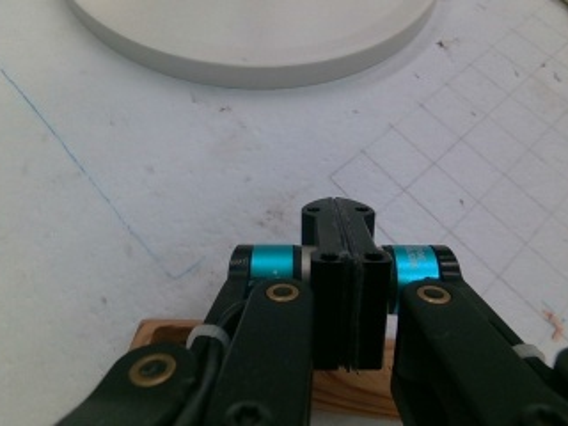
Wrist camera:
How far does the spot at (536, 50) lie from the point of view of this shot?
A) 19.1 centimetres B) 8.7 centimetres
A) 19.1 centimetres

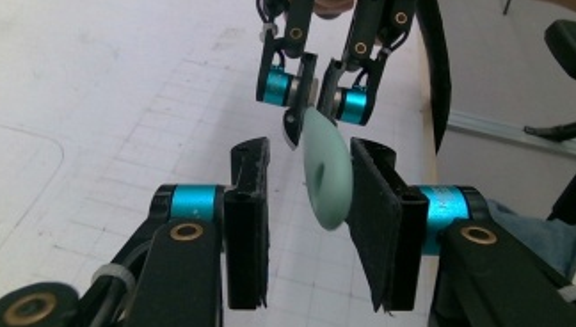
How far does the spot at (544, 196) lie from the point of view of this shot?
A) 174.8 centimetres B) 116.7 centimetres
B) 116.7 centimetres

